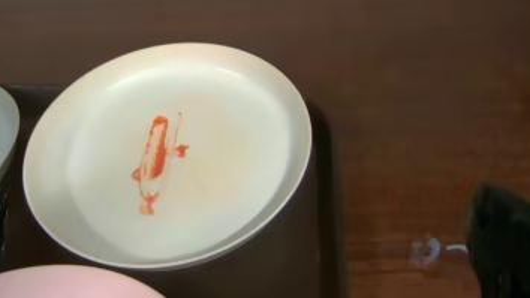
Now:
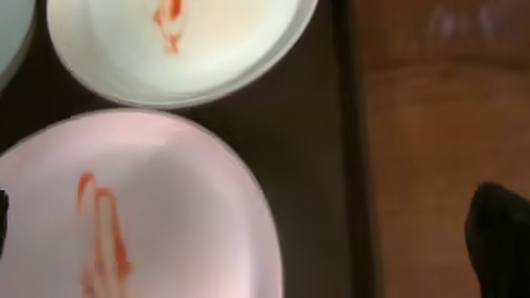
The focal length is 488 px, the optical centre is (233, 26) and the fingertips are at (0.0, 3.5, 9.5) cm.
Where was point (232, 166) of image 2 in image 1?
out of view
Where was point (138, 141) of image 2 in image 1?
out of view
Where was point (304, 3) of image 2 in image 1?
[289, 178]
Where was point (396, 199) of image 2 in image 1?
out of view
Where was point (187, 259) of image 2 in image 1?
out of view
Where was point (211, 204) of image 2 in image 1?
out of view
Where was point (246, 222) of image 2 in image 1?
out of view
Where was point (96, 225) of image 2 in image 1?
out of view
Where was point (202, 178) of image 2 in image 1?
out of view
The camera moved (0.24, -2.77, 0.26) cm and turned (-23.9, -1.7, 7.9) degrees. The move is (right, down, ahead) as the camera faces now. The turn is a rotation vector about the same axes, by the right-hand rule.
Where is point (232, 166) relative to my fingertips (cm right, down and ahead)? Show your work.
Match in image 1: out of view, so can't triangulate
Depth ≈ 24.9 cm
Right of the camera = (x − centre x) × depth ÷ focal length = (232 − 233) × 24.9 ÷ 488 = -0.1 cm
Down from the camera = (y − centre y) × depth ÷ focal length = (166 − 26) × 24.9 ÷ 488 = 7.1 cm
Offset = (right, down, depth) − fingertips = (-0.1, 7.1, 24.9) − (0.0, 3.5, 9.5) = (-0.1, 3.6, 15.4) cm
Between the fingers? no
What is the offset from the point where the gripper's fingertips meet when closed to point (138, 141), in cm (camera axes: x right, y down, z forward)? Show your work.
Match in image 1: out of view, so can't triangulate
Depth ≈ 27.8 cm
Right of the camera = (x − centre x) × depth ÷ focal length = (138 − 233) × 27.8 ÷ 488 = -5.4 cm
Down from the camera = (y − centre y) × depth ÷ focal length = (141 − 26) × 27.8 ÷ 488 = 6.6 cm
Offset = (right, down, depth) − fingertips = (-5.4, 6.6, 27.8) − (0.0, 3.5, 9.5) = (-5.4, 3.1, 18.3) cm
Between the fingers? no
